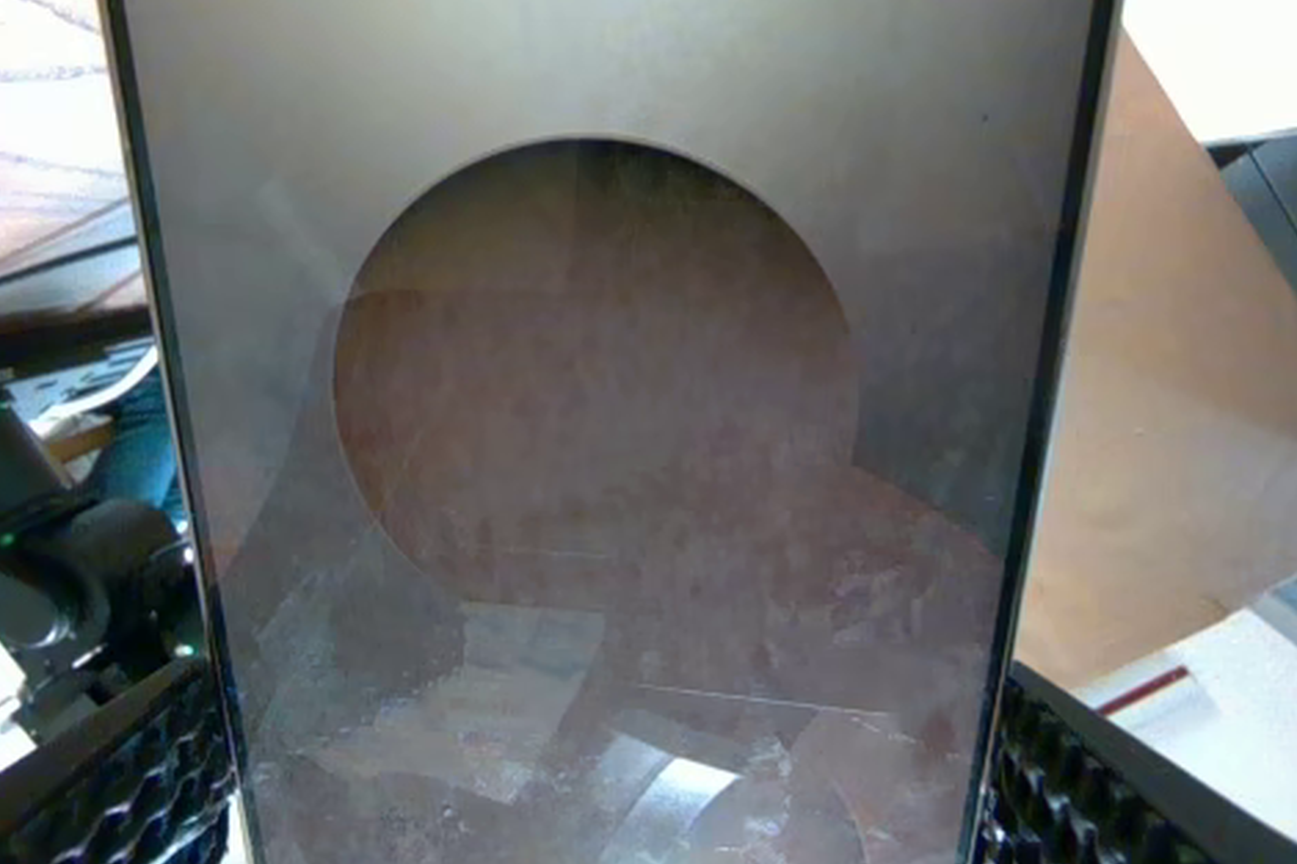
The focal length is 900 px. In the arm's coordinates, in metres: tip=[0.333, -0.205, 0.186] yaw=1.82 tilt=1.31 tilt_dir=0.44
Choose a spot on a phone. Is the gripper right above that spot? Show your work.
Phone: pixel (611, 158)
Spot straight below the gripper: above the picture
Offset right in the picture ≈ 0.034 m
Offset up in the picture ≈ 0.016 m (measured parallel to the ground, though from here the point appears below the landing spot)
Picture right, in the arm's axes = (cos(yaw), sin(yaw)) = (cos(1.82), sin(1.82)) = (-0.247, 0.969)
Picture up, in the arm's axes = (-sin(yaw), cos(yaw)) = (-0.969, -0.247)
Move = offset right × picture right + offset up × picture up = 0.034 × (-0.247, 0.969) + 0.016 × (-0.969, -0.247) = (-0.024, 0.029) m
Target = tip + move = (0.333, -0.205) + (-0.024, 0.029) = (0.309, -0.176) m
Length of the move = √((-0.024)² + 0.029²) = 0.038 m
Lined up (within 0.02 m)? 0.038 ≥ 0.02, so no
